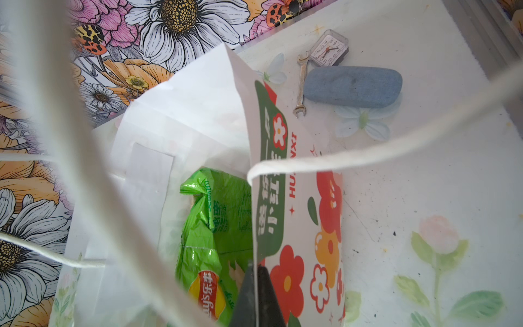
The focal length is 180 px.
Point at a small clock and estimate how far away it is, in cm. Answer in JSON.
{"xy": [329, 50], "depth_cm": 36.3}
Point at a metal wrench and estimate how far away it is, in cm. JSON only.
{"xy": [302, 60], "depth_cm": 40.8}
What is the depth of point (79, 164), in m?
0.10
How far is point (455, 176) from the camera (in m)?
0.26
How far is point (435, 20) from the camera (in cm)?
32.0
